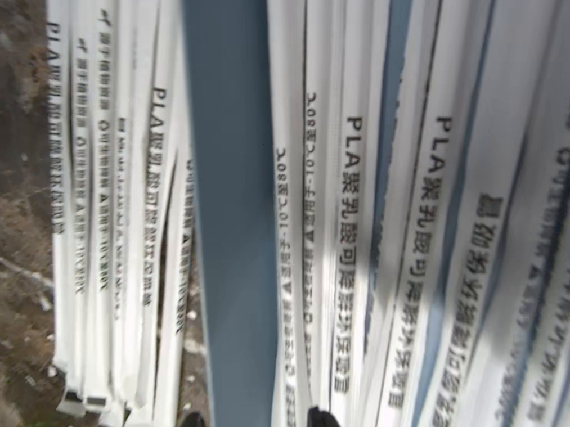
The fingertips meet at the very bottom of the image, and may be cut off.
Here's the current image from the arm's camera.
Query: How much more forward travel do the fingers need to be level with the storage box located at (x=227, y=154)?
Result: about 4.0 cm
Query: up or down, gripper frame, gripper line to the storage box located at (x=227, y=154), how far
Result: 5.3 cm up
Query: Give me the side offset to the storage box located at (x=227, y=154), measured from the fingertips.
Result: 0.8 cm to the left
